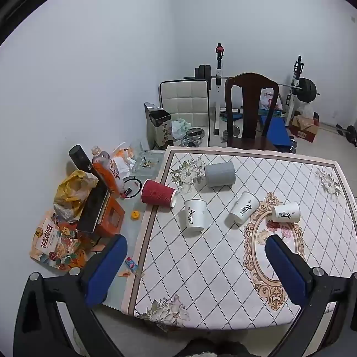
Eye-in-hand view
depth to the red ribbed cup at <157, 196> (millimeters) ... 558
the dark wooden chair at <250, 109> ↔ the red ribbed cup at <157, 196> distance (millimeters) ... 1033
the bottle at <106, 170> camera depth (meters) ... 0.56
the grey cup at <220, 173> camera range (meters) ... 0.57
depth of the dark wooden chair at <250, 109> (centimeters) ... 114
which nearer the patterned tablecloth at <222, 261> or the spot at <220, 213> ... patterned tablecloth at <222, 261>
